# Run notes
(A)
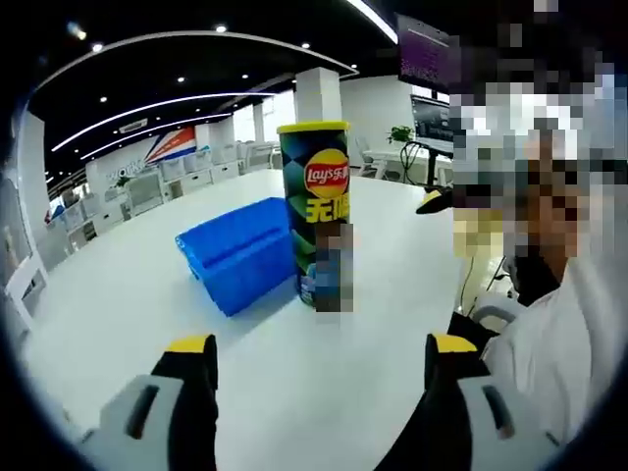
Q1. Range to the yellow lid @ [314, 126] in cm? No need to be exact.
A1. 15 cm.

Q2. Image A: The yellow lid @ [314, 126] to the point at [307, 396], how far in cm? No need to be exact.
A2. 24 cm.

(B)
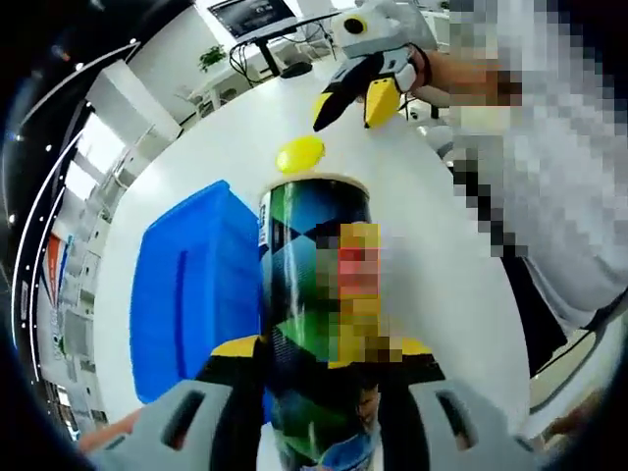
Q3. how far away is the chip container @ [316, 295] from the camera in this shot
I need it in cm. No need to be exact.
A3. 9 cm.

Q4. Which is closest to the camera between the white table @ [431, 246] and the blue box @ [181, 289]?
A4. The white table.

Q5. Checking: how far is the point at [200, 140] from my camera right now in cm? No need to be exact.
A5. 45 cm.

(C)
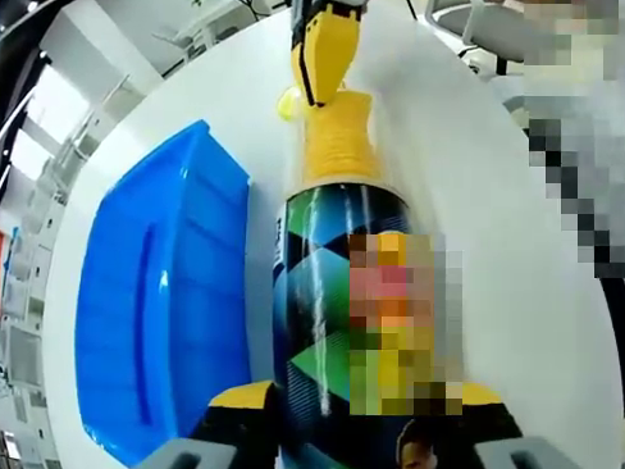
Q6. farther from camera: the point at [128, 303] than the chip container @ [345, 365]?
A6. Yes.

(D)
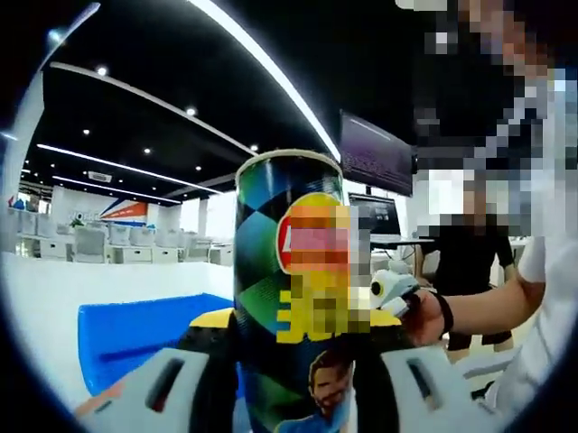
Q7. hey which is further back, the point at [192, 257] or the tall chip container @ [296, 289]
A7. The point at [192, 257].

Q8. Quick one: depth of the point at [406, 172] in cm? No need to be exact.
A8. 101 cm.

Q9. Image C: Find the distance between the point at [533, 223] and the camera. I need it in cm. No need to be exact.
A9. 12 cm.

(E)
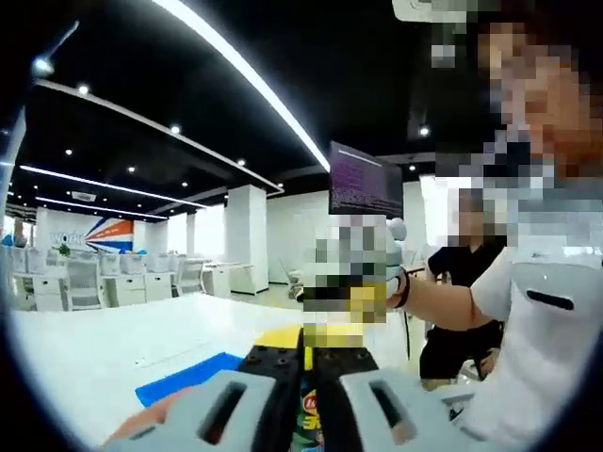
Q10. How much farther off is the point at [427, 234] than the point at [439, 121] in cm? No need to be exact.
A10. 164 cm.

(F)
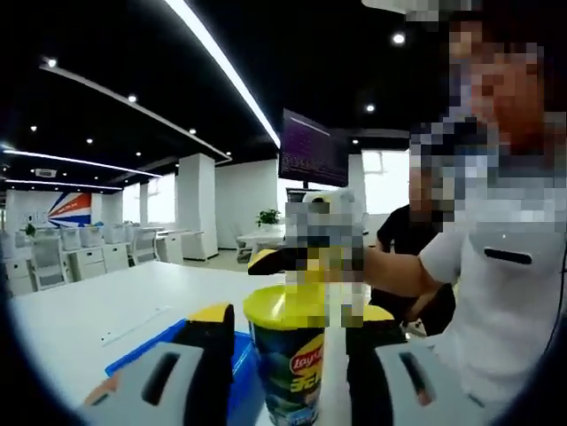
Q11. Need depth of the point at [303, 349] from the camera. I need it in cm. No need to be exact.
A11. 11 cm.

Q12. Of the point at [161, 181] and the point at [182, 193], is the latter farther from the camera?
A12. No.

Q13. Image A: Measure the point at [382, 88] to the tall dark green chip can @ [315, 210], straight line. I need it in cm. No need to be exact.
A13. 512 cm.

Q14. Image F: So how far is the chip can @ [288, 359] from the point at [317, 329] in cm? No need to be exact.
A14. 3 cm.

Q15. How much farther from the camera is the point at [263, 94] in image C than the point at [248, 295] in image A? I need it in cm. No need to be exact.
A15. 5 cm.

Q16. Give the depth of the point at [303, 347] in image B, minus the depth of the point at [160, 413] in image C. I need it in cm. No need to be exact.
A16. -10 cm.

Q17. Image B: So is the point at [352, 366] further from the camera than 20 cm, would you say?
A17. No.

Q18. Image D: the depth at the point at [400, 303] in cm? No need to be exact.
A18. 19 cm.

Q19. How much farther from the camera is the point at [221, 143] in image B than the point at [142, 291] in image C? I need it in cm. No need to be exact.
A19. 15 cm.

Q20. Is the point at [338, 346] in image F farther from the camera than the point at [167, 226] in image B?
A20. Yes.

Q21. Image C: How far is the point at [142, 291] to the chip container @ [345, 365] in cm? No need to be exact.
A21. 25 cm.

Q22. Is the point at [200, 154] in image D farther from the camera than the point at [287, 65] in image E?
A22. Yes.

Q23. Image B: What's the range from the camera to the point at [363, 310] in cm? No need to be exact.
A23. 9 cm.

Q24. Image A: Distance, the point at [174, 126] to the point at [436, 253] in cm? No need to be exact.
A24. 808 cm.

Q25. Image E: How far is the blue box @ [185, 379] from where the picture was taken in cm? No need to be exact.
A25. 22 cm.

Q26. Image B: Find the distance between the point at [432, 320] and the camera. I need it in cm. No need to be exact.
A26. 14 cm.

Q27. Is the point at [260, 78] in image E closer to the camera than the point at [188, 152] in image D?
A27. Yes.

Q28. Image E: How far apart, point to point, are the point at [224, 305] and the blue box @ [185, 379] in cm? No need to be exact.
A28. 74 cm.

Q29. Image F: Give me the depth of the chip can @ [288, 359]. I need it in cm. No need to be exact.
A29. 11 cm.

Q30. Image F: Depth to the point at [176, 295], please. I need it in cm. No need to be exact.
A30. 54 cm.

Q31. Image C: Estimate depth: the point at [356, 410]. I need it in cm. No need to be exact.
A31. 7 cm.

